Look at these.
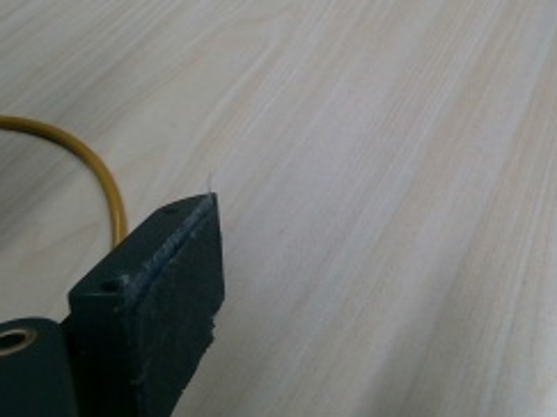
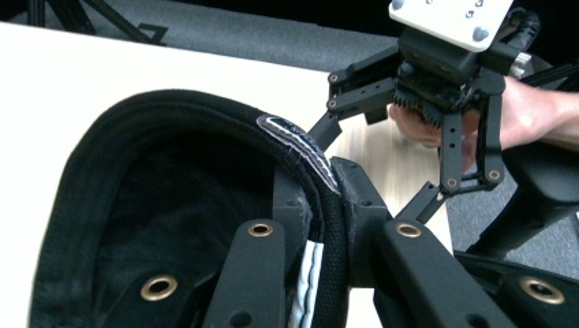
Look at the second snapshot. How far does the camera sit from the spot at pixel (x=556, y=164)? About 30.0 centimeters
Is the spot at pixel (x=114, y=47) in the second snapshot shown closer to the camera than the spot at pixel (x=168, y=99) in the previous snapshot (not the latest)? No
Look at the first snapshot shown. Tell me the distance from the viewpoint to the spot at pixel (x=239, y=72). About 23.7 centimeters
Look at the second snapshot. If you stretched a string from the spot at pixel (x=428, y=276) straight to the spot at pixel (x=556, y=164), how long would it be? About 34.6 centimeters
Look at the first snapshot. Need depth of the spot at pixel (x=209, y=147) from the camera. About 21.6 centimeters
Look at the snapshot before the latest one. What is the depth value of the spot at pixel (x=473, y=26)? About 23.1 centimeters
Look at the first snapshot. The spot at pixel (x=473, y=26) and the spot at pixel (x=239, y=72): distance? About 11.7 centimeters
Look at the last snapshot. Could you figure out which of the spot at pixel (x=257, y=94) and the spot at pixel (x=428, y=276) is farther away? The spot at pixel (x=257, y=94)
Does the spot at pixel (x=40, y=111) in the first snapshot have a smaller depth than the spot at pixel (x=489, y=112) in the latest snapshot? No
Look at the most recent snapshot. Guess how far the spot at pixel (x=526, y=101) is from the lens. About 22.2 centimeters
